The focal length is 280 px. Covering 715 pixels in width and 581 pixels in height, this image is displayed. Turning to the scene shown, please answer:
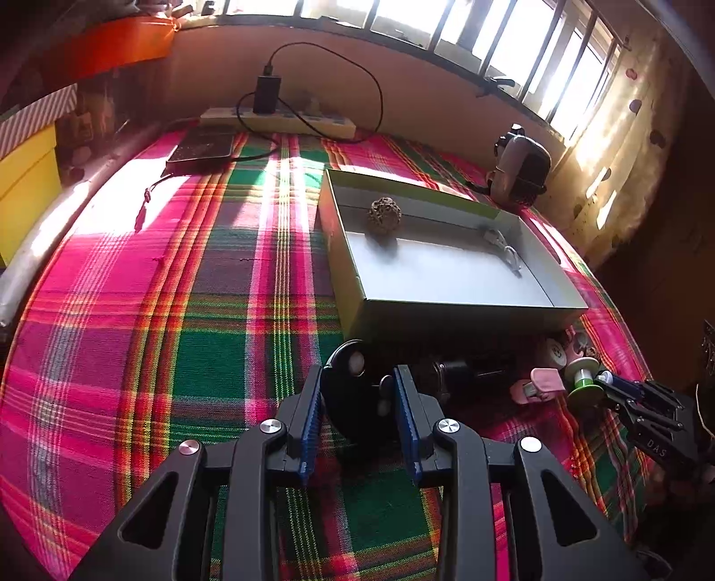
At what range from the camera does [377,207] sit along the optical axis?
212 mm

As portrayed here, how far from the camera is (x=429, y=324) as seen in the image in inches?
5.82

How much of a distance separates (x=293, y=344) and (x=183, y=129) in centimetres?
42.1

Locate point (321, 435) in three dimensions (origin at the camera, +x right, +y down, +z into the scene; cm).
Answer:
(-1.6, 6.0, 11.5)

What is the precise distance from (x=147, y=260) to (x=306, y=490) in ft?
0.56

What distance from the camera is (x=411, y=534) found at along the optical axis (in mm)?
92

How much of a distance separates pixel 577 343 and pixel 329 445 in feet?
0.73

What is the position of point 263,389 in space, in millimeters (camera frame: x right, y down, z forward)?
(-45, 41, 122)

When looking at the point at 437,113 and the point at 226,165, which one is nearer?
the point at 226,165

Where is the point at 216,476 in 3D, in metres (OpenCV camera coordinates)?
(-0.041, 0.050, 0.061)

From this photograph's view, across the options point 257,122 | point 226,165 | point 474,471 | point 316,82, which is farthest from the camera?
point 316,82

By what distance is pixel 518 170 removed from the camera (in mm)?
349

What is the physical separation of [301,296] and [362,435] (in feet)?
0.29

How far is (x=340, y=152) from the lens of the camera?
1.133 ft

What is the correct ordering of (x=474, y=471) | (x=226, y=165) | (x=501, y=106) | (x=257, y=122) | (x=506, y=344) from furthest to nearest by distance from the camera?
1. (x=501, y=106)
2. (x=257, y=122)
3. (x=226, y=165)
4. (x=506, y=344)
5. (x=474, y=471)

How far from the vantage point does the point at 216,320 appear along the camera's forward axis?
137 millimetres

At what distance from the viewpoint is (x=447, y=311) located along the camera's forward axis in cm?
14.2

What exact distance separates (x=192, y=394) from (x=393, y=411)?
0.305 ft

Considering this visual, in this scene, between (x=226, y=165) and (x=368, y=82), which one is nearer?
(x=226, y=165)

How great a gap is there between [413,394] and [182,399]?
10.4cm

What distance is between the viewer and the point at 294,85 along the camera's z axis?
1.287ft

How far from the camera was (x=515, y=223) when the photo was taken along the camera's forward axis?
29.4cm
